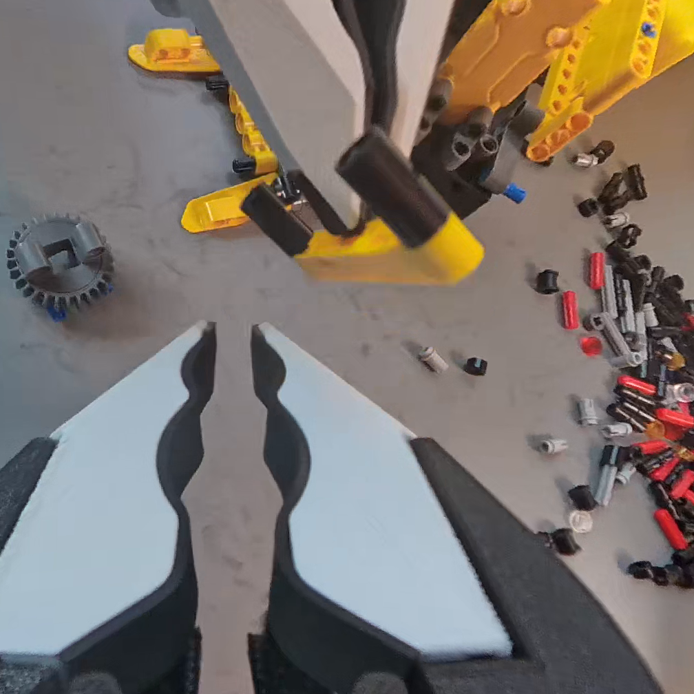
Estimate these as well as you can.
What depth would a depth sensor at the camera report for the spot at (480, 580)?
About 0.074 meters.
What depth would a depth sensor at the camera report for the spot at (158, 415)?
About 0.094 meters.
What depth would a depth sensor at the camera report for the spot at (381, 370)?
About 0.203 meters.
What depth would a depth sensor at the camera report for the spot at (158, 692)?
About 0.139 meters.
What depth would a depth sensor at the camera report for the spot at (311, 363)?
About 0.117 meters.
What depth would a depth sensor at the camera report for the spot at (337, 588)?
About 0.069 meters.
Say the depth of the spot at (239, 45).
It's 0.083 meters away.
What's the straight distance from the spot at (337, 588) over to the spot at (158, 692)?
My estimate is 0.108 meters.
